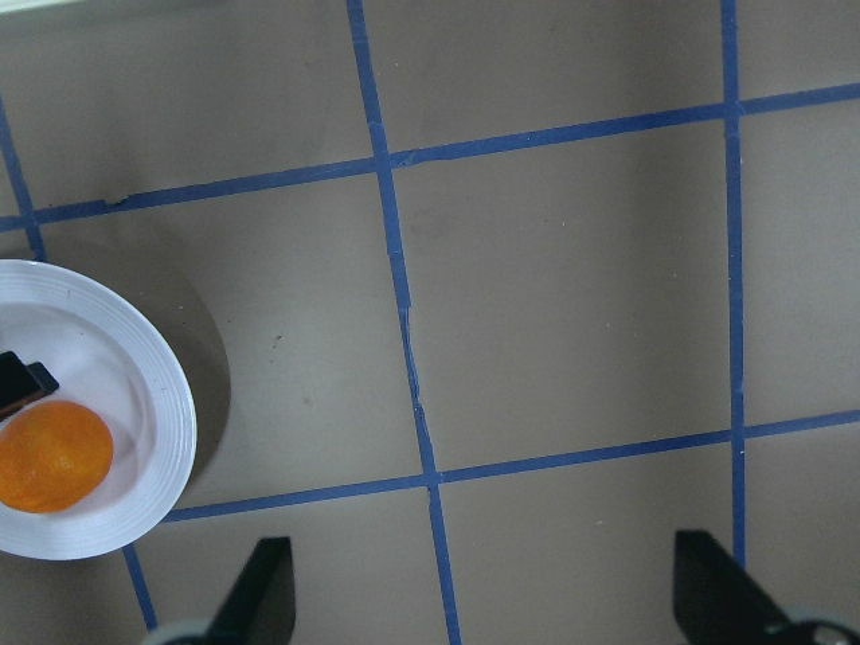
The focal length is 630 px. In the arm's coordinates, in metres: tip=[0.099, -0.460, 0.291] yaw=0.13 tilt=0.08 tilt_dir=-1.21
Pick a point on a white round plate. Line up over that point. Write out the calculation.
White round plate: pixel (63, 321)
Going straight down, the gripper lands at: (442, 324)
Offset right in the picture ~ -0.260 m
Offset up in the picture ~ 0.013 m
Picture right, in the arm's axes = (cos(yaw), sin(yaw)) = (cos(0.13), sin(0.13)) = (0.992, 0.130)
Picture up, in the arm's axes = (-sin(yaw), cos(yaw)) = (-0.130, 0.992)
Move = offset right * picture right + offset up * picture up = -0.260 * (0.992, 0.130) + 0.013 * (-0.130, 0.992) = (-0.260, -0.021) m
Goal = tip + move = (0.099, -0.460) + (-0.260, -0.021) = (-0.161, -0.481) m
Length of the move = sqrt((-0.260)**2 + (-0.021)**2) = 0.261 m
Lined up before the move (within 0.02 m)? 0.261 >= 0.02, so no
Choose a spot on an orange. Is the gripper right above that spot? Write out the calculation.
Orange: pixel (55, 444)
Going straight down, the gripper lands at: (442, 324)
Offset right in the picture ~ -0.254 m
Offset up in the picture ~ -0.061 m
Picture right, in the arm's axes = (cos(yaw), sin(yaw)) = (cos(0.13), sin(0.13)) = (0.992, 0.130)
Picture up, in the arm's axes = (-sin(yaw), cos(yaw)) = (-0.130, 0.992)
Move = offset right * picture right + offset up * picture up = -0.254 * (0.992, 0.130) + (-0.061) * (-0.130, 0.992) = (-0.244, -0.094) m
Goal = tip + move = (0.099, -0.460) + (-0.244, -0.094) = (-0.145, -0.554) m
Length of the move = sqrt((-0.244)**2 + (-0.094)**2) = 0.261 m
Lined up (within 0.02 m)? 0.261 >= 0.02, so no
